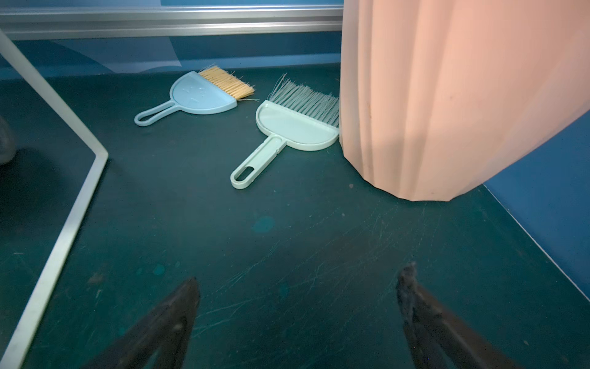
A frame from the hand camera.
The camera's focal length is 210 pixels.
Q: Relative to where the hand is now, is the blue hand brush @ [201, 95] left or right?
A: Left.
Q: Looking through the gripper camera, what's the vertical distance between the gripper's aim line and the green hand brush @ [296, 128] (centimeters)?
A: Up: 2.0 centimetres.
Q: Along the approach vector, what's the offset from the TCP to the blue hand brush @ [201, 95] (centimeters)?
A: About 25.7 centimetres.
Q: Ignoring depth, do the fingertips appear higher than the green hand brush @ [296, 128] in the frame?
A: No.
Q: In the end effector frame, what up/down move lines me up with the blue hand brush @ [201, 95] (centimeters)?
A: Up: 5.0 centimetres.
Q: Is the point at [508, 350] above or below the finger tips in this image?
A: Below.
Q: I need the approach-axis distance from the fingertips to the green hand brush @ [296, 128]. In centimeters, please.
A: About 19.9 centimetres.
